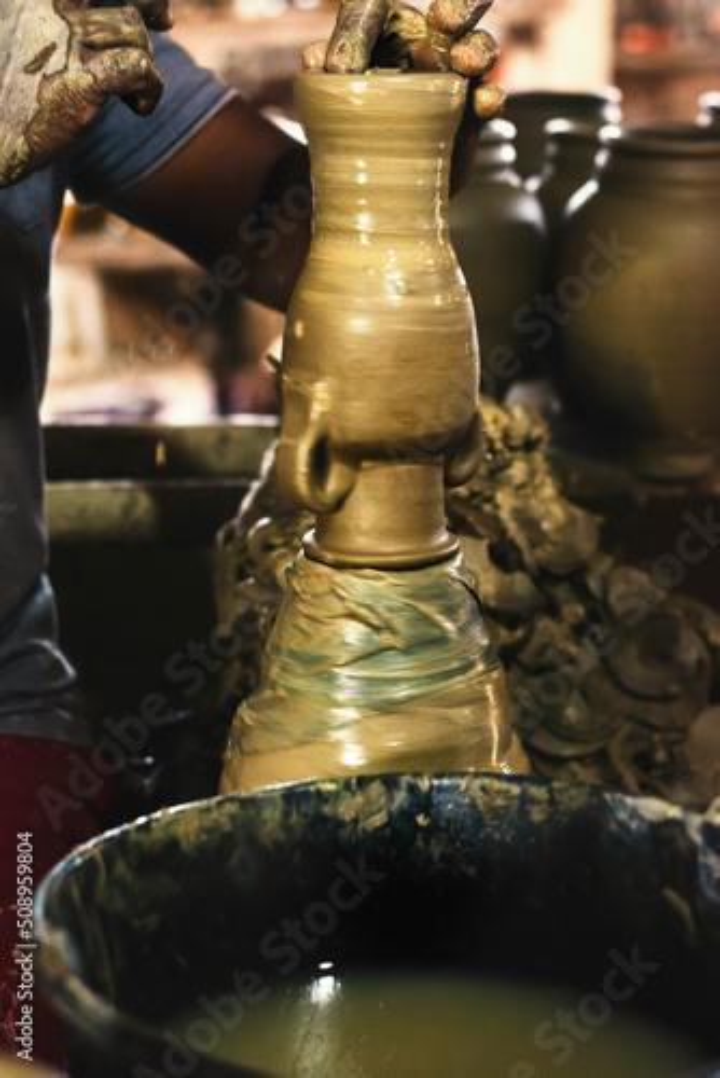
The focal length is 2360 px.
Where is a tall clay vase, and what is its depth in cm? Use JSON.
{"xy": [376, 460], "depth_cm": 147.6}
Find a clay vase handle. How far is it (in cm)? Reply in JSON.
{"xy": [315, 471], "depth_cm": 146.7}
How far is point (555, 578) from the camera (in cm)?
210.6
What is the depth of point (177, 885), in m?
1.30
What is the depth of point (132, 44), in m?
1.46
